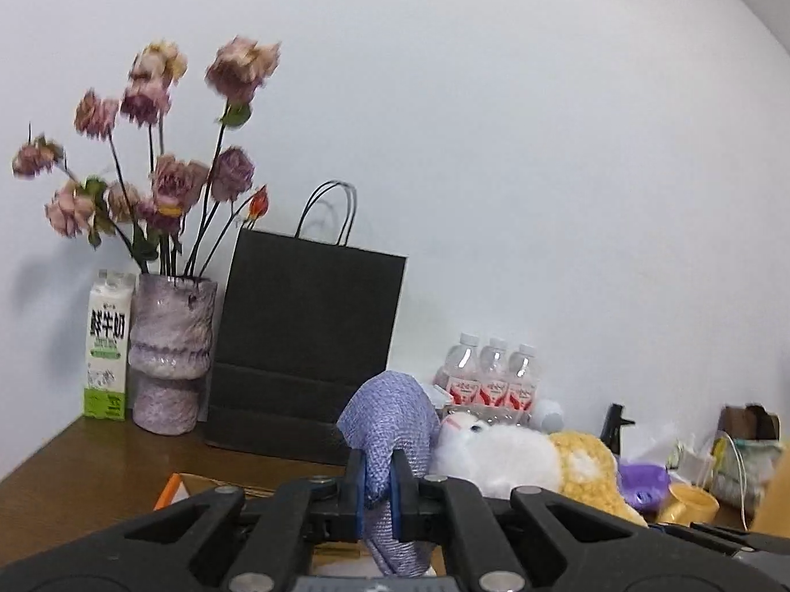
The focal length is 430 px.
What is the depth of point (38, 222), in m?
0.591
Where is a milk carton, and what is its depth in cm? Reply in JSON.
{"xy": [107, 345], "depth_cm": 57.0}
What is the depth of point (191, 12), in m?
0.563
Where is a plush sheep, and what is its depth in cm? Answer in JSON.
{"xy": [525, 457], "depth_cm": 18.8}
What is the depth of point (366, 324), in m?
0.622
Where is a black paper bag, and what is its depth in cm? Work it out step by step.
Location: (307, 349)
Opposite edges: (281, 457), (322, 243)
Size in pixels = √((322 − 281)² + (457 − 243)²) = 218 px
True size ≈ 32.5 cm
Depth = focal length × true size ÷ size in pixels = 430 × 32.5 ÷ 218 = 64.1 cm
